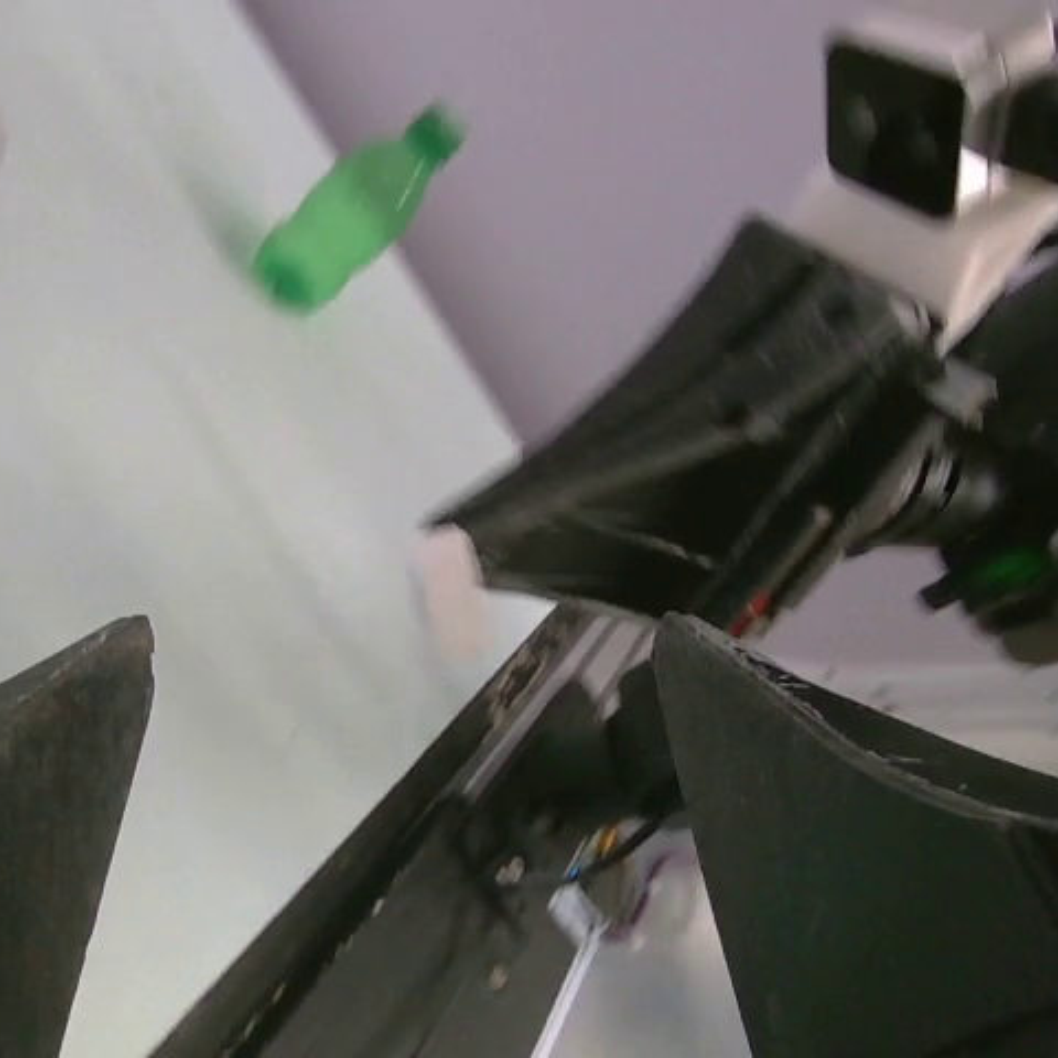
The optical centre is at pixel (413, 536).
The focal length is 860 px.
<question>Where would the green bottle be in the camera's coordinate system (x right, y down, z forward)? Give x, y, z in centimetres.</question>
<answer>[-3.0, -20.5, 53.1]</answer>
